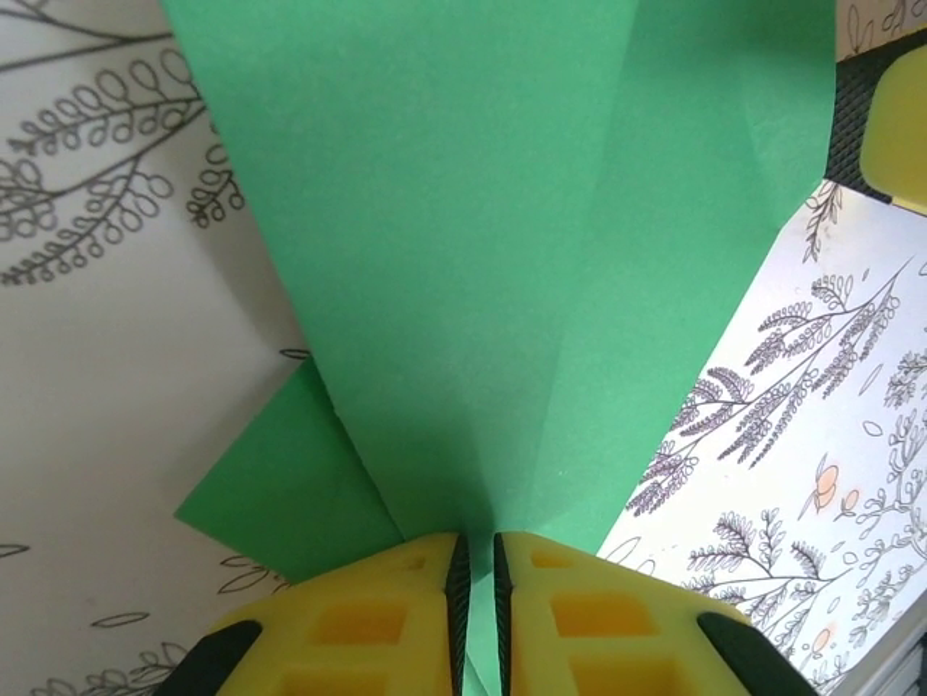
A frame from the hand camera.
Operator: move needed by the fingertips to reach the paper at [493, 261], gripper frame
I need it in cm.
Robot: Right by 0.2 centimetres, up by 4.8 centimetres, forward by 0.7 centimetres
